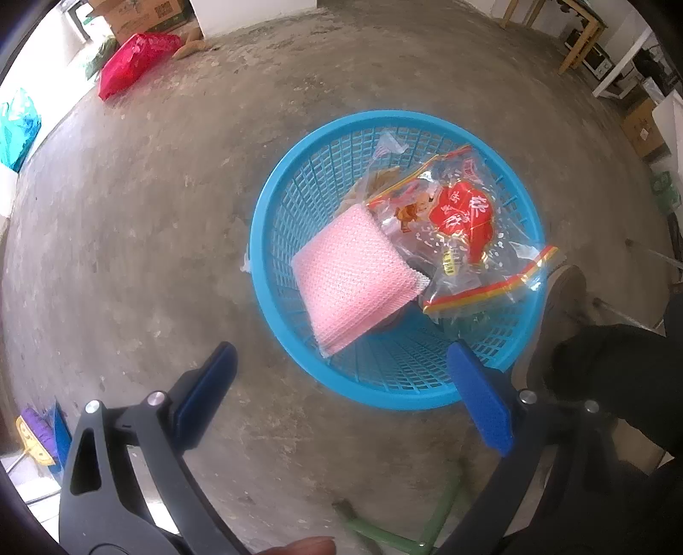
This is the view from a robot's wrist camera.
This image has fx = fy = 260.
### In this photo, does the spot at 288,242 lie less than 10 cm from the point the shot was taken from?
no

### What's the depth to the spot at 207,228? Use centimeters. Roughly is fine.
about 41 cm

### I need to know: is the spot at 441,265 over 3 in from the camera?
yes

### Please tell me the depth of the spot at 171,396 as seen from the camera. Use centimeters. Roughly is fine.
about 6 cm

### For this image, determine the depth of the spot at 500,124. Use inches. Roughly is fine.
about 19 in

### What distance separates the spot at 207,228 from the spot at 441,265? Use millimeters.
about 400 mm

